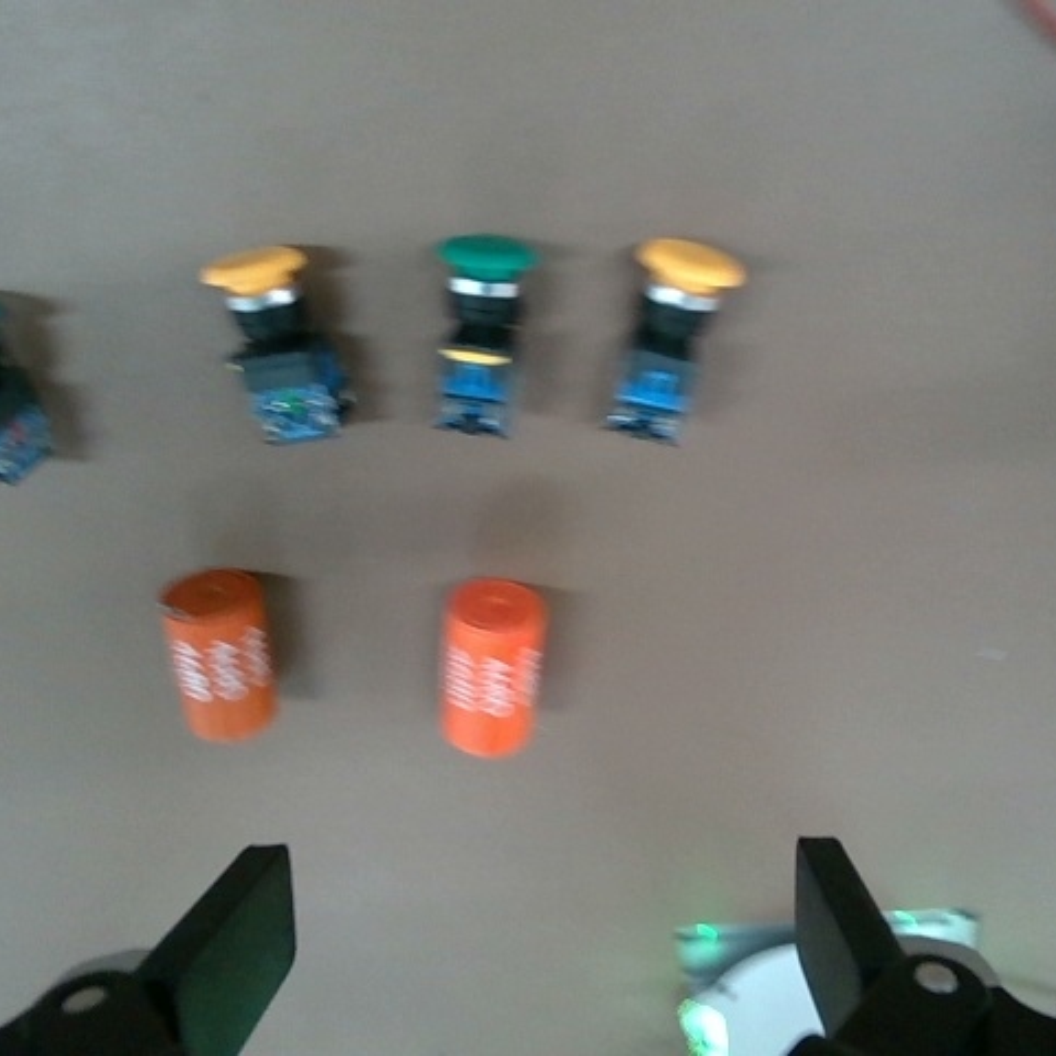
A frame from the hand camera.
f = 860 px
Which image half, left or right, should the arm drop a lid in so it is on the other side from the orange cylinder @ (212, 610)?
right
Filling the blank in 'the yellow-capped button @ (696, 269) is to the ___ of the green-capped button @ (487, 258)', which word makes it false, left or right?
left
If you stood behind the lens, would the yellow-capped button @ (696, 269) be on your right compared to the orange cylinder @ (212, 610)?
yes
